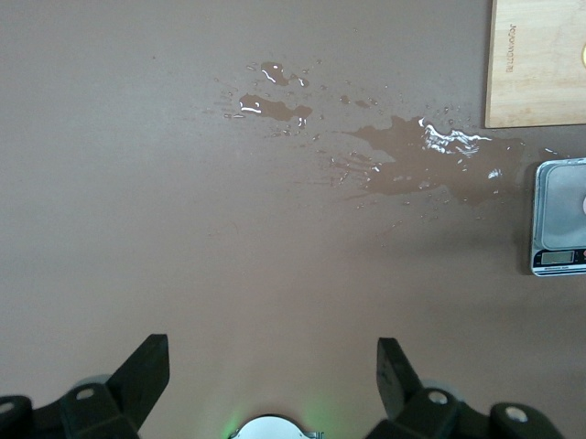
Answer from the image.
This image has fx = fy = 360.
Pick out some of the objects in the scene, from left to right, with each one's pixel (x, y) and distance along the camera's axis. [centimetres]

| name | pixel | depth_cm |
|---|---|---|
| wooden cutting board | [537, 72] | 56.2 |
| silver digital scale | [558, 230] | 59.1 |

